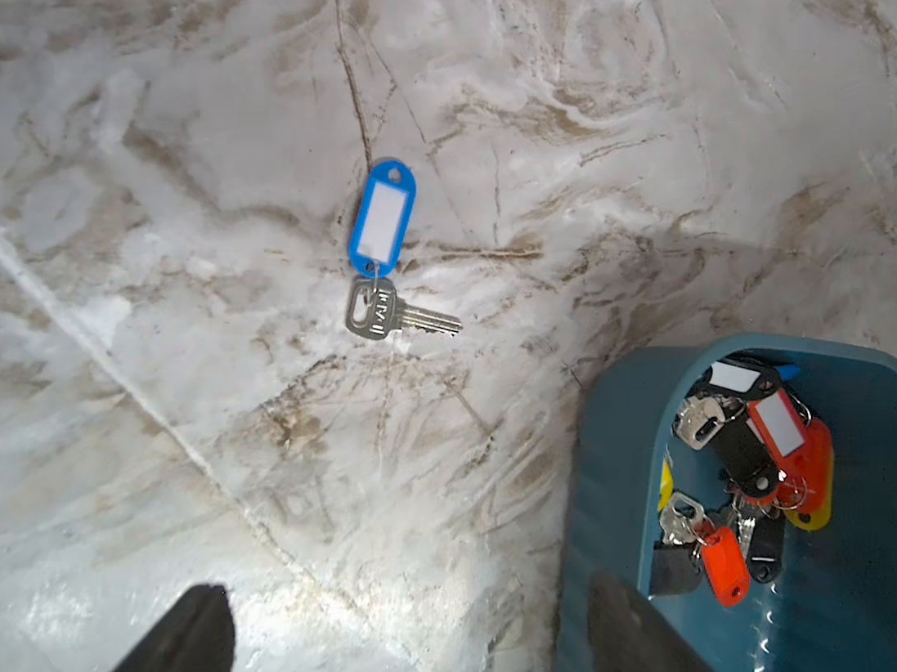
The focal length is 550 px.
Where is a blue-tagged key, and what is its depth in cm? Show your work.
Pixel: (391, 184)
Endpoints: (366, 277), (398, 162)
Size in pixels = sqrt((398 - 366)^2 + (277 - 162)^2) = 119 px
Physical size: about 4.8 cm
Depth = focal length * physical size / size in pixels = 550 * 4.8 / 119 = 22.2 cm
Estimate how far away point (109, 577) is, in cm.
20.3
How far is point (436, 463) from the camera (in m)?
0.24
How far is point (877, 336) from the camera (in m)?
0.33
